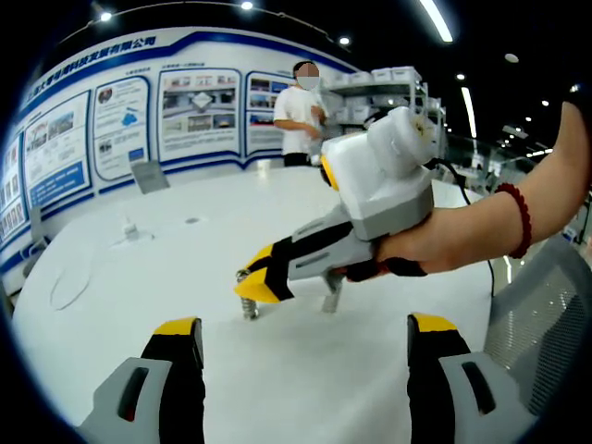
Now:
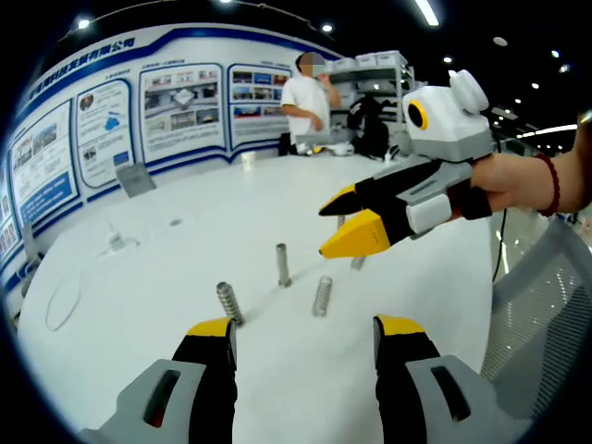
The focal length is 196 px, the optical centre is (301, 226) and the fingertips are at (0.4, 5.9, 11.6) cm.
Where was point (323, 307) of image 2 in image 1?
[332, 304]
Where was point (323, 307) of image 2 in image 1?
[332, 304]
